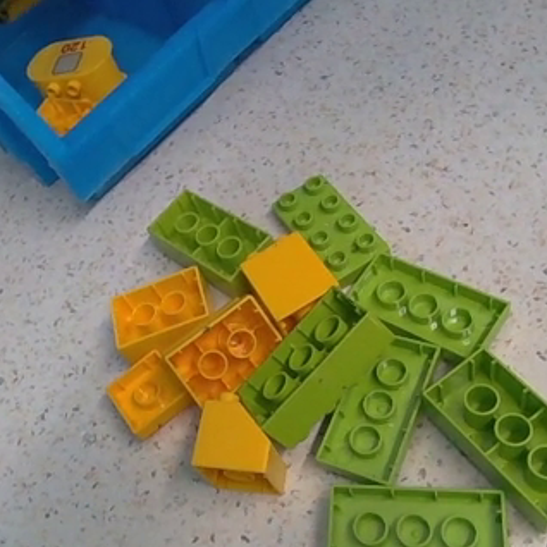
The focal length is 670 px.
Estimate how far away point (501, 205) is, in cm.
32.0
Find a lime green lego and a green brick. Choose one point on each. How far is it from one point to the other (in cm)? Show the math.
Lime green lego: at (372, 425), depth ≈ 27.2 cm
Green brick: at (387, 530), depth ≈ 25.0 cm
Gap in the image plane ≈ 3.6 cm
Depth gap = 27.2 - 25.0 = 2.2 cm
Total distance = sqrt(gap in the image plane^2 + depth gap^2) = sqrt(3.6^2 + 2.2^2) = 4.2 cm
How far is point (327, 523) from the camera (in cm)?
27.0
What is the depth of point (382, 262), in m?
0.314
